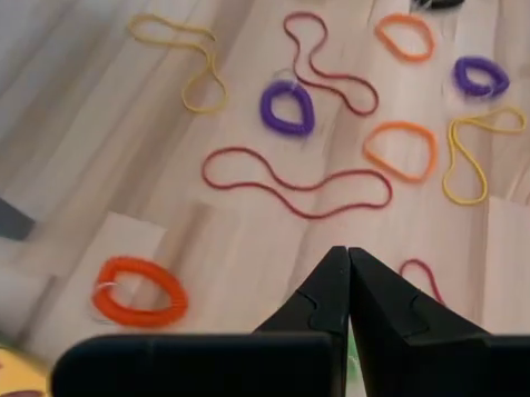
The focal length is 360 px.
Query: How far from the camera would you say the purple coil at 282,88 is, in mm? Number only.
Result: 310
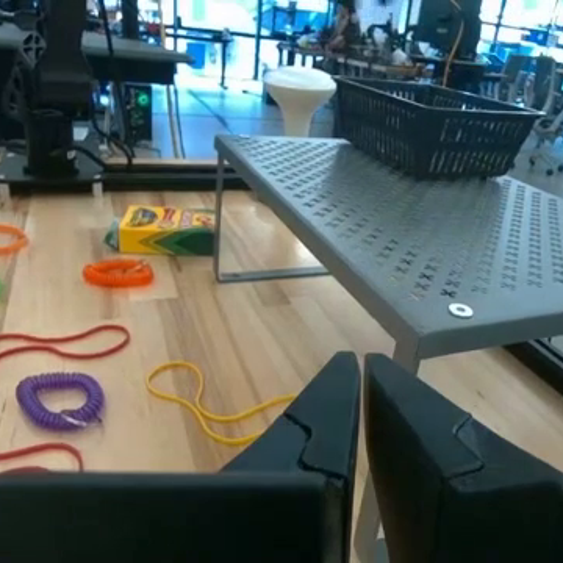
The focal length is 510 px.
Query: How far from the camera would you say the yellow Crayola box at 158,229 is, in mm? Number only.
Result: 517
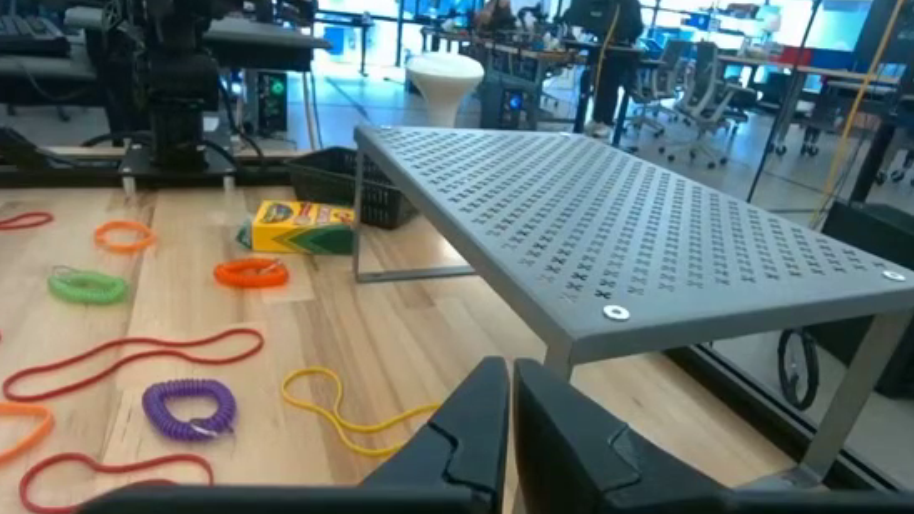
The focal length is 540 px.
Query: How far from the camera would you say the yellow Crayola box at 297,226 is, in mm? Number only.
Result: 517
